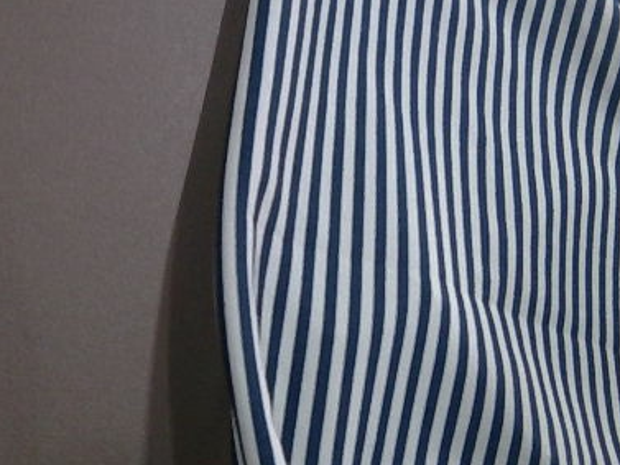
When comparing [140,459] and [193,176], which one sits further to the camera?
[193,176]

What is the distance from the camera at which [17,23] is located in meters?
0.174

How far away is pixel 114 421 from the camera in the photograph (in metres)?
0.160

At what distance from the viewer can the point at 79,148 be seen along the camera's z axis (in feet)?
0.569

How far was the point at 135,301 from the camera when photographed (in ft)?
0.559

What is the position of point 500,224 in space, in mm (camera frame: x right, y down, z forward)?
(56, -2, 232)

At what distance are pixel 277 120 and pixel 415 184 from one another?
0.044 metres

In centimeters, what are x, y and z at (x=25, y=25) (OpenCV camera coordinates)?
(-6.6, -4.8, 17.5)

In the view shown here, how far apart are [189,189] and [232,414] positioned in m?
0.057

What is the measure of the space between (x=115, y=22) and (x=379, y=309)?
0.097m

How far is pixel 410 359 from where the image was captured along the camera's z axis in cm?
19.8

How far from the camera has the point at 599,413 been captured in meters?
0.232

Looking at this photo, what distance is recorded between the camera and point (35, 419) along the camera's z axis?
0.152 m

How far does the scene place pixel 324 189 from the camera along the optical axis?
0.659 feet

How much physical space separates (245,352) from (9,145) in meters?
0.069

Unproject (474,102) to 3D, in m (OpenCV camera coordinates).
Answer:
(0.049, -0.039, 0.238)

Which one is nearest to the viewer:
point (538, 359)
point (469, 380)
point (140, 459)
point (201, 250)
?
point (140, 459)

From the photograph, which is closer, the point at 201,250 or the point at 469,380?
the point at 201,250

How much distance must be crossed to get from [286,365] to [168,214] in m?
0.046

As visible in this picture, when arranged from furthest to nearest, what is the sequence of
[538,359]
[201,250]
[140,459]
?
[538,359] → [201,250] → [140,459]

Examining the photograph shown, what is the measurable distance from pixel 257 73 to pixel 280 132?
0.017 meters

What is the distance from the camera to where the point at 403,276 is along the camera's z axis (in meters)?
0.203

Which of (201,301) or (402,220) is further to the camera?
(402,220)
